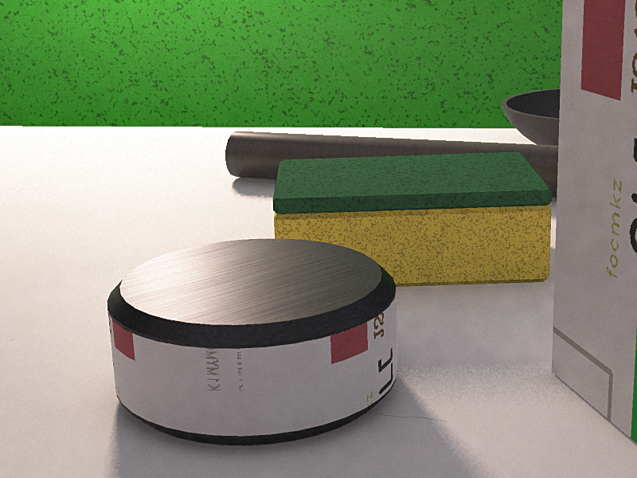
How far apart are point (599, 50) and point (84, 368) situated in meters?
0.186

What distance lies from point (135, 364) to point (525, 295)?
0.161 meters

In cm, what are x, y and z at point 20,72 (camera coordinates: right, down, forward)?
(-29.1, -16.2, 103.2)

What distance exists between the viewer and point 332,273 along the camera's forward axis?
0.312 meters

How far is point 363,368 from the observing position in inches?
11.41

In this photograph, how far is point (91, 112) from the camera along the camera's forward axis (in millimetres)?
1028

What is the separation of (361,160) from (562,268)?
156 mm

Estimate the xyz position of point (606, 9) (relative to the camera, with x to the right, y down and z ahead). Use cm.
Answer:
(7.3, -5.8, 26.9)

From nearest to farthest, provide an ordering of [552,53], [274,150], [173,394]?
[173,394] → [274,150] → [552,53]

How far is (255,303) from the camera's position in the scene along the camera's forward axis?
0.954 ft

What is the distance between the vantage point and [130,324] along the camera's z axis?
288mm

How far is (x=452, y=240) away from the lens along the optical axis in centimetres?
39.6

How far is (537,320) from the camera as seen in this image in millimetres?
365

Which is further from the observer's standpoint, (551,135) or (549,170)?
(551,135)

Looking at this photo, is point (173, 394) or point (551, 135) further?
point (551, 135)

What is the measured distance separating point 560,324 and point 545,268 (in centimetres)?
8.8

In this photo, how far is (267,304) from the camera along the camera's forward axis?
0.289m
